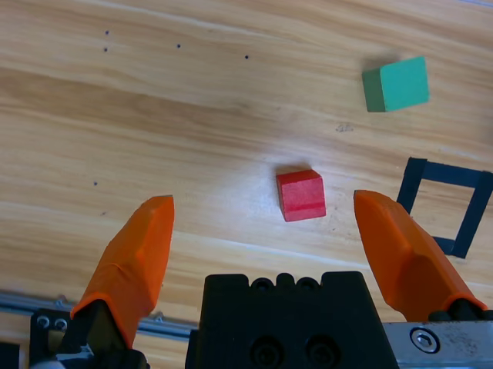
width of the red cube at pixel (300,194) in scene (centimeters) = 4.4
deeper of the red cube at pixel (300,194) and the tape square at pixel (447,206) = tape square
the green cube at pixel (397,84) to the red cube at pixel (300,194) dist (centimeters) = 13.0
